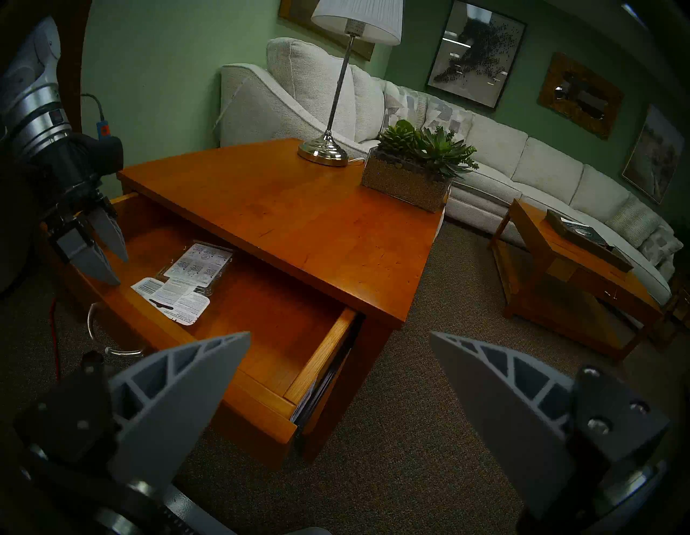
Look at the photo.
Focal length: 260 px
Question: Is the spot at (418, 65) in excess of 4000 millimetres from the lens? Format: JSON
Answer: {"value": false}

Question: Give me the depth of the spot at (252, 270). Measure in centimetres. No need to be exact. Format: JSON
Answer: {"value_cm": 45}

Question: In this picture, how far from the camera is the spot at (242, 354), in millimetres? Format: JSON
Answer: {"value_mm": 99}

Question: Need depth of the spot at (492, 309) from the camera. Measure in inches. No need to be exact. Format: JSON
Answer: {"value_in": 55}

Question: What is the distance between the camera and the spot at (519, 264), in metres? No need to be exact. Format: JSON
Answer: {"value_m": 1.77}

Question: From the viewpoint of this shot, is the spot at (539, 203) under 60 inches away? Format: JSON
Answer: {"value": false}

